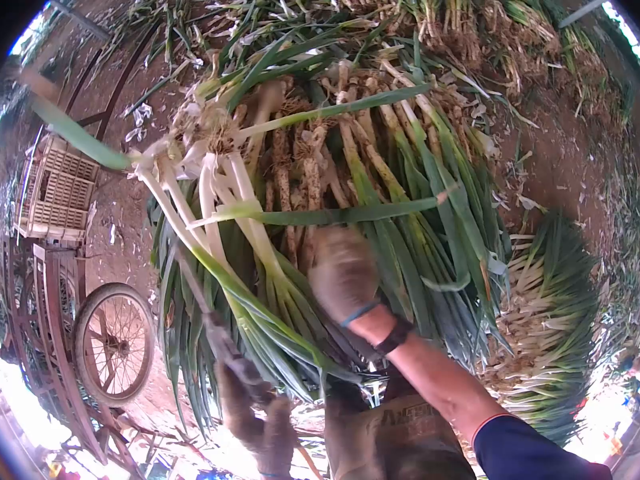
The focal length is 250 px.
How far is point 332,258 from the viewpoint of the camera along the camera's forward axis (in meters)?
0.387

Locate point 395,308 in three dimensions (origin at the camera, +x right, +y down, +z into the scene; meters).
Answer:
(0.194, 0.178, 0.599)

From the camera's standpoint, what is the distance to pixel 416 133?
1.886 ft

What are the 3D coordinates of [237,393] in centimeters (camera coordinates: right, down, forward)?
(-9.6, 17.1, 22.6)

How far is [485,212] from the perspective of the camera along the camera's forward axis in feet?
2.108

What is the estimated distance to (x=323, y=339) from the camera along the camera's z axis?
1.874 feet

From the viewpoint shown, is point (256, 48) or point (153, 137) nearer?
point (256, 48)

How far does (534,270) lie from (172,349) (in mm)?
1732

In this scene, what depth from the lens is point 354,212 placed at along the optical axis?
1.760 ft

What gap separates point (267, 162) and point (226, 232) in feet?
0.707

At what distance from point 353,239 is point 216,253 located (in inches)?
9.96

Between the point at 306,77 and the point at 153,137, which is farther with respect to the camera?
the point at 153,137

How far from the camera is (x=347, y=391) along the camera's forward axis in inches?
28.01

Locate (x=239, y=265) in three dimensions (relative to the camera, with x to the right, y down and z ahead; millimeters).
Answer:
(-173, 55, 507)

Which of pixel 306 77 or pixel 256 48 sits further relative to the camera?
pixel 256 48

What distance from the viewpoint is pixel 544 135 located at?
1.105 m

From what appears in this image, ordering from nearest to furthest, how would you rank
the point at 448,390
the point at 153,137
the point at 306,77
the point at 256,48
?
the point at 448,390 → the point at 306,77 → the point at 256,48 → the point at 153,137

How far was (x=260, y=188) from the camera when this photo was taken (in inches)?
20.72

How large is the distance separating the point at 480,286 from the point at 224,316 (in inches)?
22.49

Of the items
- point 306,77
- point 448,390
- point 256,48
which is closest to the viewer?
point 448,390

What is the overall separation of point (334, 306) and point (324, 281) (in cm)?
4.2

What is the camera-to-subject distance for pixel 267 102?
50.7 cm

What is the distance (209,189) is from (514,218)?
1606mm
